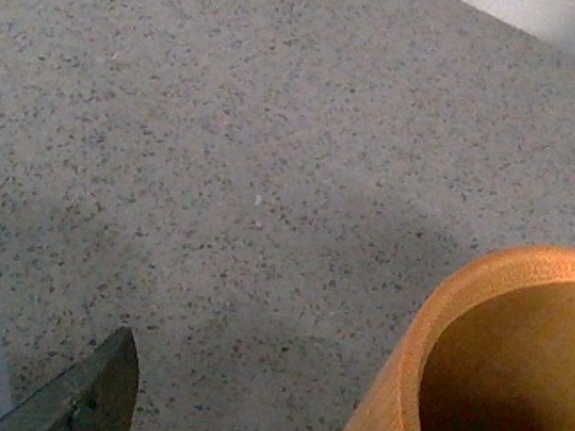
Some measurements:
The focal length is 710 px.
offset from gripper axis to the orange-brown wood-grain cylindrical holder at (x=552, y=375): 43 millimeters right and 65 millimeters down
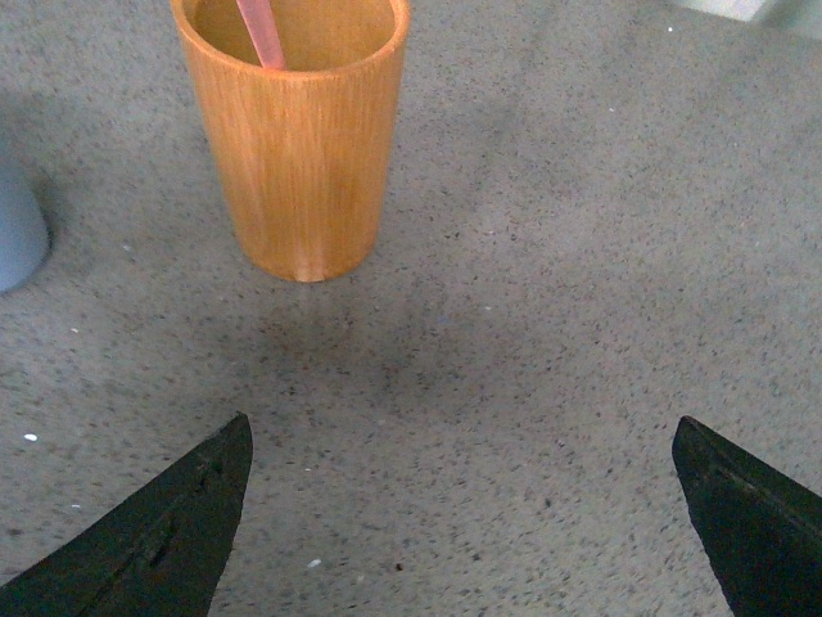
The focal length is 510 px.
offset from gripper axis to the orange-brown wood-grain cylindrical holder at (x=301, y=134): 47 millimeters left and 35 millimeters up
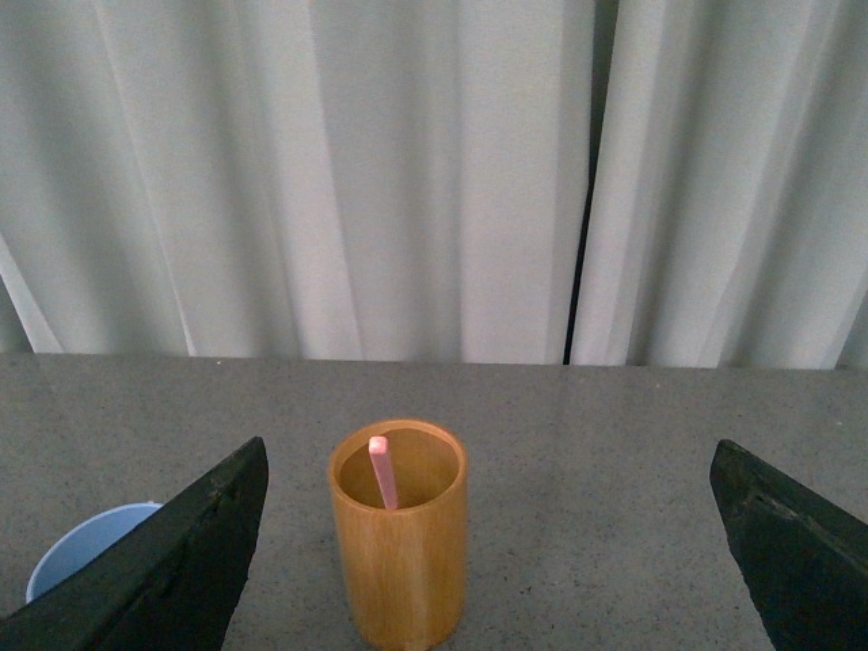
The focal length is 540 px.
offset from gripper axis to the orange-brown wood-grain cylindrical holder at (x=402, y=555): 27 millimeters left and 184 millimeters down
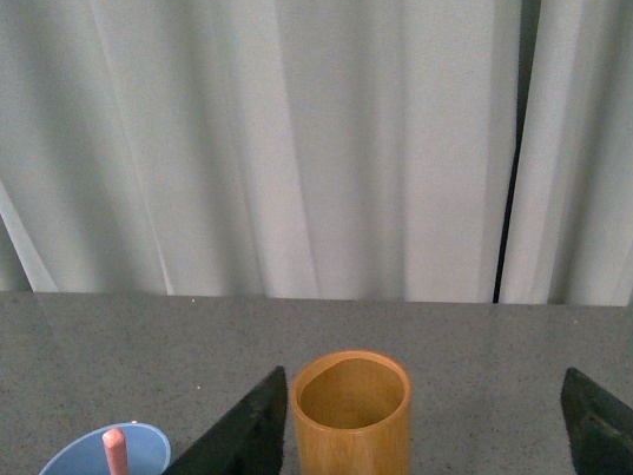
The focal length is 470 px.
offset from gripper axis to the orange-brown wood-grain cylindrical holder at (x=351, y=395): 29 millimeters left and 191 millimeters down
